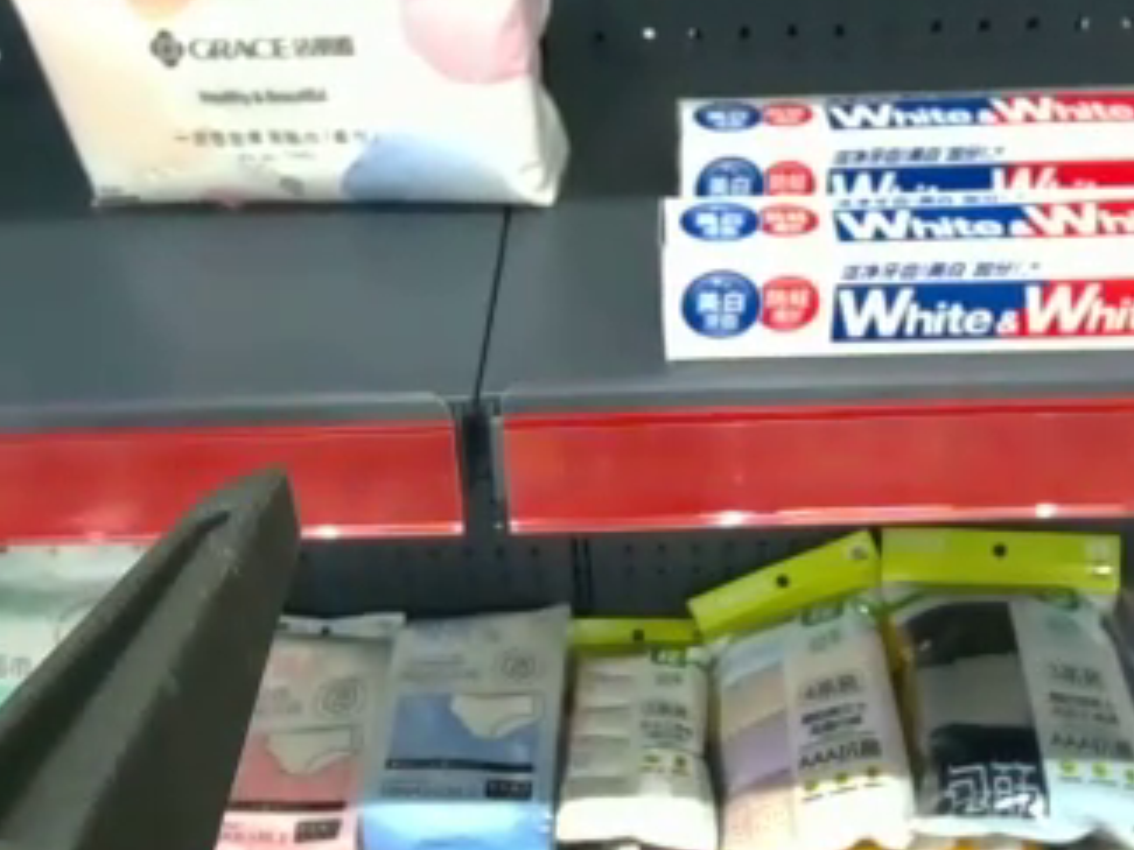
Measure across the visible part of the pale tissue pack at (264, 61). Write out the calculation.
True size ≈ 19.2 cm
Edge pixels: (40, 61), (540, 61)
Apparent size = 540 - 40 = 500 px
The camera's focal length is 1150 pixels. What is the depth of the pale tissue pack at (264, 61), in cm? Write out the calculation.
Distance from the camera = focal length × true size / apparent size = 1150 × 19.2 / 500 = 44.2 cm
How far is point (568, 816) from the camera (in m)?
0.71
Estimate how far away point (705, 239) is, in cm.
35.2
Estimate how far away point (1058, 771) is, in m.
0.64
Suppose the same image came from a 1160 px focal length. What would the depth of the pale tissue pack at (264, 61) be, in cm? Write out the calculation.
Distance from the camera = focal length × true size / apparent size = 1160 × 19.2 / 500 = 44.5 cm
